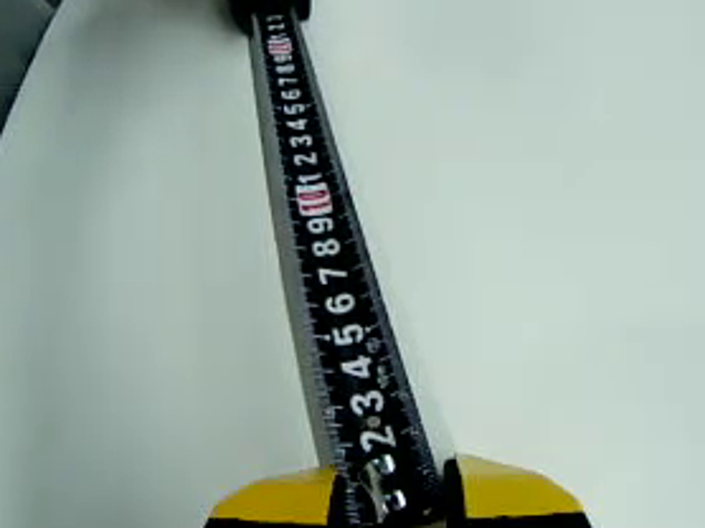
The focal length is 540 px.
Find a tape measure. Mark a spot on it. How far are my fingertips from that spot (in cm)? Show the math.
Where the fingertips would meet: pixel (399, 461), depth ≈ 12.5 cm
Tape measure: pixel (356, 389), depth ≈ 13.3 cm
Ahead = object depth - fingertip depth = 13.3 - 12.5 = 0.8 cm
Right of the fingertips ≈ -1.1 cm
Down from the fingertips ≈ -1.7 cm
Straight-line distance = √(ahead² + right² + down²) = √(0.8² + (-1.1)² + (-1.7)²) = 2.2 cm
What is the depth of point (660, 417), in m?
0.127
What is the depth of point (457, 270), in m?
0.164
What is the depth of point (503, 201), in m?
0.180
